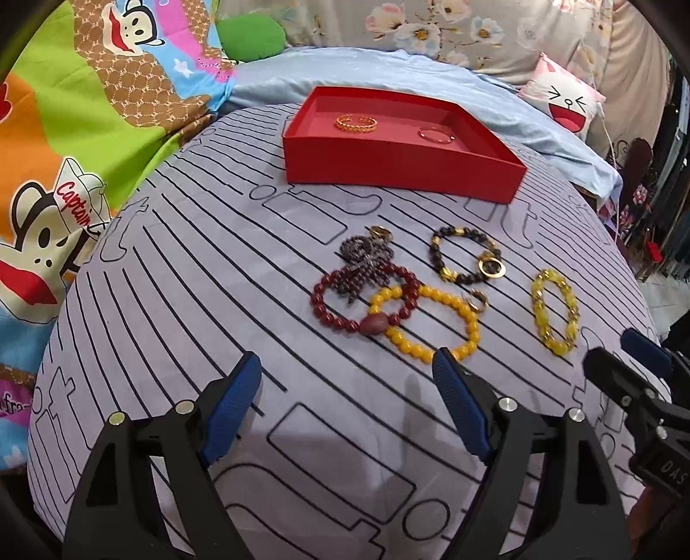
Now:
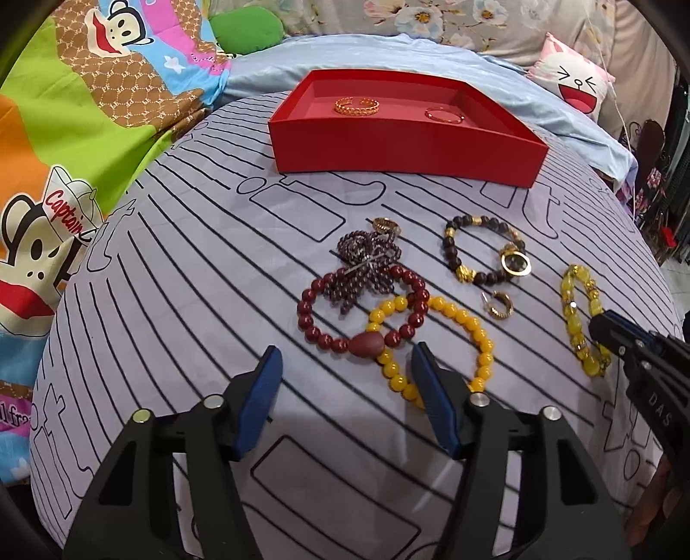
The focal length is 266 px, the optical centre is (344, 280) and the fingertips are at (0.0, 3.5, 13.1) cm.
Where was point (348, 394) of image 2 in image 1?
[353, 369]
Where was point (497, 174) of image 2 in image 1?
[479, 191]
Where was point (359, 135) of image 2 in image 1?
[360, 154]
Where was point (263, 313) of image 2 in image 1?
[279, 303]
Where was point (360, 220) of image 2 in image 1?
[359, 227]
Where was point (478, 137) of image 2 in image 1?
[463, 159]
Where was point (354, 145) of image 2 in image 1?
[356, 162]
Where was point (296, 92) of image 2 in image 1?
[303, 109]
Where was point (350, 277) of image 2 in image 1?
[355, 273]
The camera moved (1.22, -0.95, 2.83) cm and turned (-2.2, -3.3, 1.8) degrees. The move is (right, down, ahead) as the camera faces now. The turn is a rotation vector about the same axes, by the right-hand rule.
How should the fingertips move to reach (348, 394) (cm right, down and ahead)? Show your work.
Match in image 1: (353, 369)
Lens distortion: too large to triangulate
Estimated depth ≈ 11.2 cm
Right of the camera ≈ 0.2 cm
Down from the camera ≈ 5.2 cm
Offset = (right, down, depth) - fingertips = (0.2, 5.2, 11.2) - (0.0, 3.5, 13.1) = (0.2, 1.7, -1.9) cm
Between the fingers? maybe
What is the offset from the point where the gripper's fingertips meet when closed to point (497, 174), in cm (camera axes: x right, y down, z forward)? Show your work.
Match in image 1: (479, 191)
Lens distortion: too large to triangulate
Estimated depth ≈ 19.3 cm
Right of the camera ≈ 13.5 cm
Down from the camera ≈ -9.4 cm
Offset = (right, down, depth) - fingertips = (13.5, -9.4, 19.3) - (0.0, 3.5, 13.1) = (13.5, -12.9, 6.2) cm
Between the fingers? no
